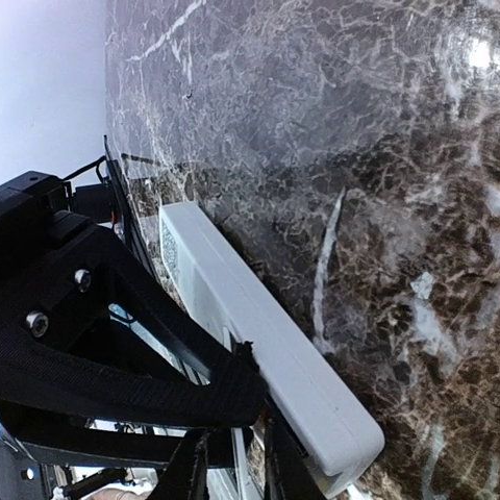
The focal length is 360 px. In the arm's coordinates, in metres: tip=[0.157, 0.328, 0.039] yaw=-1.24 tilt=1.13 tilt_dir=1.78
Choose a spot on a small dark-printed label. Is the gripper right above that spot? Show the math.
Small dark-printed label: at (167, 246)
Where the gripper would land: (324, 397)
Error right in the picture ≈ -0.098 m
Error up in the picture ≈ 0.025 m
Picture right, in the arm's axes = (cos(yaw), sin(yaw)) = (cos(-1.24), sin(-1.24)) = (0.325, -0.946)
Picture up, in the arm's axes = (-sin(yaw), cos(yaw)) = (0.946, 0.325)
Move = error right × picture right + error up × picture up = -0.098 × (0.325, -0.946) + 0.025 × (0.946, 0.325) = (-0.008, 0.101) m
New position = tip + move = (0.157, 0.328) + (-0.008, 0.101) = (0.149, 0.429) m
Distance to move = √((-0.008)² + 0.101²) = 0.101 m
Lined up (within 0.02 m)? 0.101 ≥ 0.02, so no
